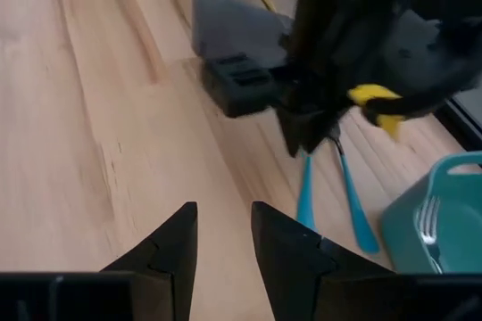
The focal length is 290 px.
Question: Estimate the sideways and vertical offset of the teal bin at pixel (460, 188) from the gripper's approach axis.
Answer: Right 0.219 metres; down 0.055 metres

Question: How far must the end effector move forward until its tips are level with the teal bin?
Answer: 0.134 metres

